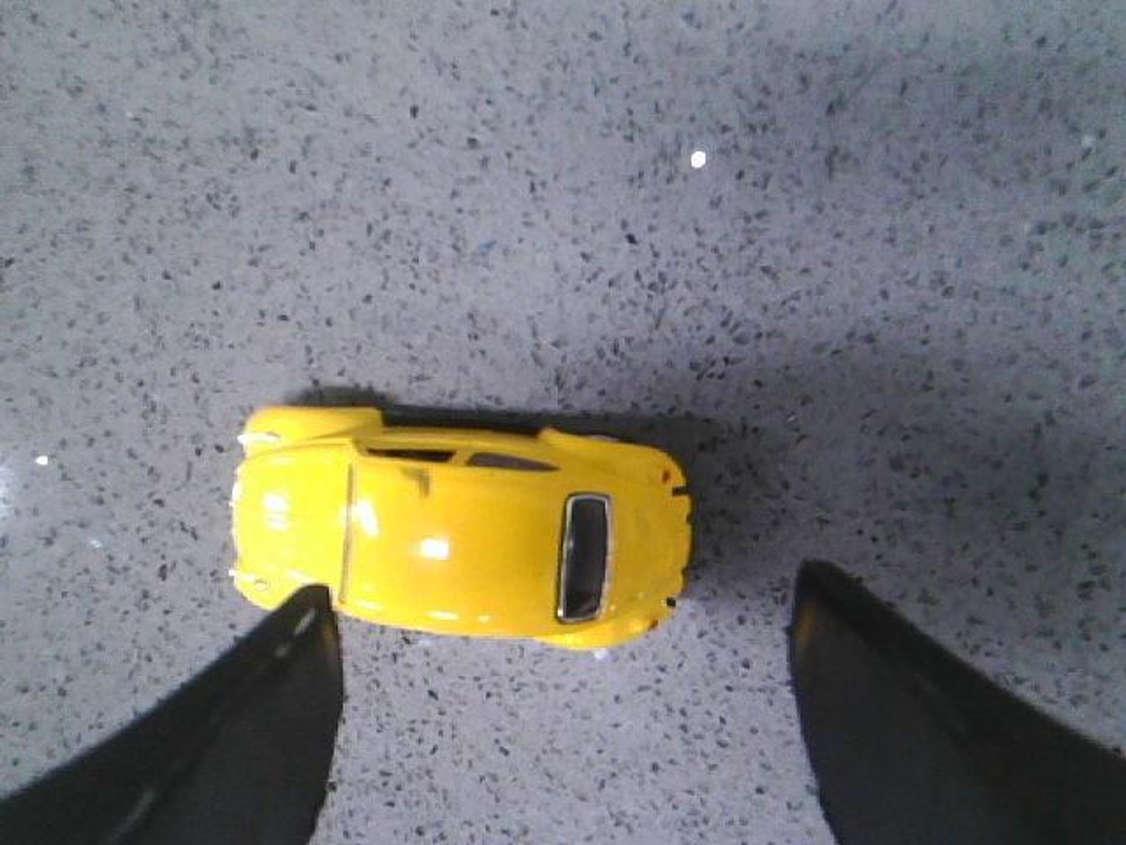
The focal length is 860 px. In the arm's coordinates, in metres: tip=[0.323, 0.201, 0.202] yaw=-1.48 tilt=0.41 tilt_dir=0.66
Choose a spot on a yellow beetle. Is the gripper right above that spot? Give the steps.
Yellow beetle: pixel (549, 536)
Spot straight below the gripper: (648, 549)
Gap right in the picture ~ -0.018 m
Gap up in the picture ~ 0.004 m
Picture right, in the arm's axes = (cos(yaw), sin(yaw)) = (cos(-1.48), sin(-1.48)) = (0.091, -0.996)
Picture up, in the arm's axes = (-sin(yaw), cos(yaw)) = (0.996, 0.091)
Move = gap right * picture right + gap up * picture up = -0.018 * (0.091, -0.996) + 0.004 * (0.996, 0.091) = (0.002, 0.018) m
Goal = tip + move = (0.323, 0.201) + (0.002, 0.018) = (0.325, 0.219) m
Distance to move = sqrt(0.002**2 + 0.018**2) = 0.018 m
Lined up (within 0.02 m)? 0.018 < 0.02, so yes
